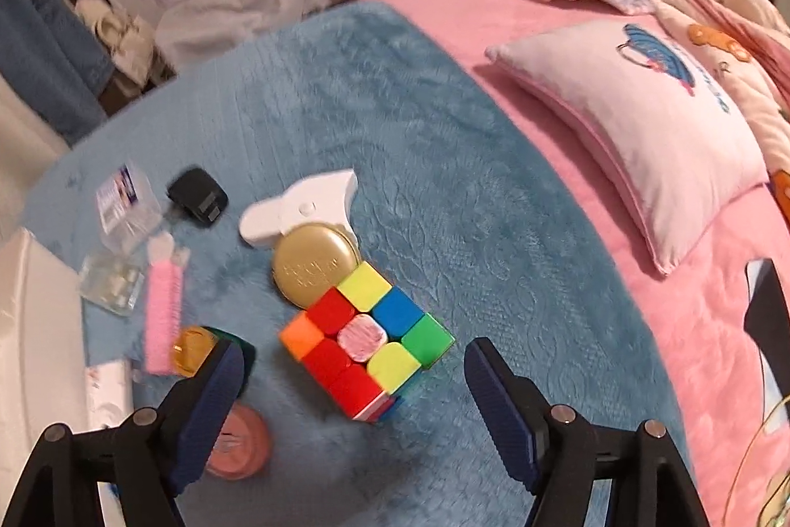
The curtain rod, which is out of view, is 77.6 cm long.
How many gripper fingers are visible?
There are two gripper fingers visible.
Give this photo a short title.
Gripper over a cluttered blue surface
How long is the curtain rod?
The curtain rod is 77.6 cm long.
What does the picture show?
A black two-fingered gripper is above a blue textured surface holding a colourful puzzle cube and various small items, with pink bedding and a pillow to the right.
Is the colour cube located at (364, 348) more than 4 cm in width? Yes or no?
Yes
